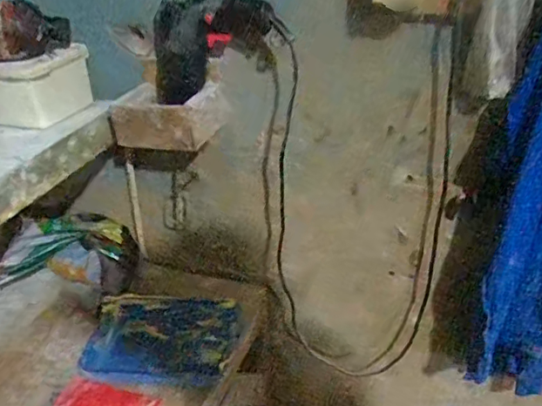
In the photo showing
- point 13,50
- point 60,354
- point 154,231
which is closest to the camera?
point 13,50

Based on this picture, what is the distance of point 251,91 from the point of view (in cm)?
82.0

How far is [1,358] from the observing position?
0.859 m

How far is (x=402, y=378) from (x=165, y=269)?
50.0 centimetres

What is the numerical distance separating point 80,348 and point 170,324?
0.152 meters

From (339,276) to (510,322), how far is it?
288 millimetres

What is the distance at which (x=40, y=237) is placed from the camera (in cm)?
90.1

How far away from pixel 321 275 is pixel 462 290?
238 mm

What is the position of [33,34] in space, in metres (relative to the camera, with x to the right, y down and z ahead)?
(-0.337, -0.239, 0.760)

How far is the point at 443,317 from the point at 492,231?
0.627 feet

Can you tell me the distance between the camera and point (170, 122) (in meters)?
0.754

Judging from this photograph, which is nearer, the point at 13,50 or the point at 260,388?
the point at 13,50

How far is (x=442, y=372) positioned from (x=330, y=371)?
214 mm

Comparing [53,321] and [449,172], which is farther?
[53,321]

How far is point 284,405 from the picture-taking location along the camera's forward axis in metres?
1.058

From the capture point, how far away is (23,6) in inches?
29.41

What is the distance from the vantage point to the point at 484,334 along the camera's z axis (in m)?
0.891

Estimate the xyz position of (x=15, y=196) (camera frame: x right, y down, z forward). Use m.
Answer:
(-0.327, -0.008, 0.670)

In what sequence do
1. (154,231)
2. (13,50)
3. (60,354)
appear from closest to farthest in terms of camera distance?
1. (13,50)
2. (60,354)
3. (154,231)

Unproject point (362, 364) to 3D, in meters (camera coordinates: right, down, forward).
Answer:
(0.178, 0.313, 1.007)

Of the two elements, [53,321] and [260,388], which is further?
[260,388]

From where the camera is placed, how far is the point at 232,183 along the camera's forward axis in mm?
911

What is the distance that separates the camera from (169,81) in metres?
0.856
